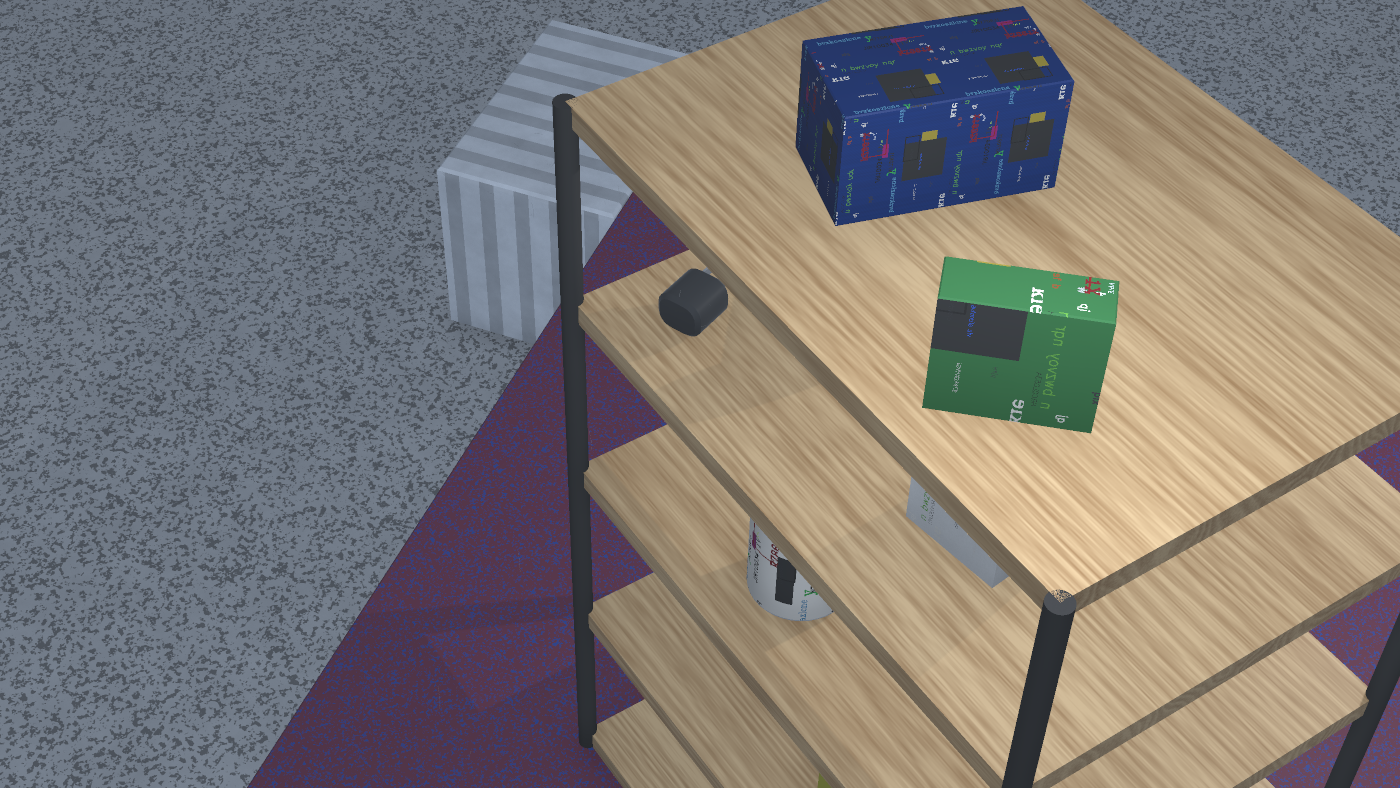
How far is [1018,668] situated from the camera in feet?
3.431

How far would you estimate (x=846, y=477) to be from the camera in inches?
44.74

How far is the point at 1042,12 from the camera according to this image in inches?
47.02

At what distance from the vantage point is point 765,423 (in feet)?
3.820

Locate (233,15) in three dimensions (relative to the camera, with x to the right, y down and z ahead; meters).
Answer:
(-0.792, -0.643, 3.426)

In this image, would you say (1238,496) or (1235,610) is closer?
(1238,496)

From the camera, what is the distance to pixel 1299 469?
3.093 feet

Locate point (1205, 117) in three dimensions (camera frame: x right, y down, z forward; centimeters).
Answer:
(28.2, -15.4, 112.7)

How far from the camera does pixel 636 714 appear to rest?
1570 millimetres

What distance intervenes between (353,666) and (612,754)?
0.230m

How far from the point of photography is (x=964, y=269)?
3.037 ft

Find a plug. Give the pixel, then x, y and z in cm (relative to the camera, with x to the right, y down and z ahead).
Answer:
(693, 302), at (-0.4, -5.4, 119.6)

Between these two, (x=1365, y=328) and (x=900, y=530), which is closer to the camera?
(x=1365, y=328)

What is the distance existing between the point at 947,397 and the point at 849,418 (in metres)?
0.215

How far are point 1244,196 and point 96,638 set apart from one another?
5.943 feet

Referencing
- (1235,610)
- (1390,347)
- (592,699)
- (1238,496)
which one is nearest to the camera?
(1238,496)

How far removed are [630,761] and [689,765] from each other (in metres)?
0.045

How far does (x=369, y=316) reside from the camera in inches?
114.85
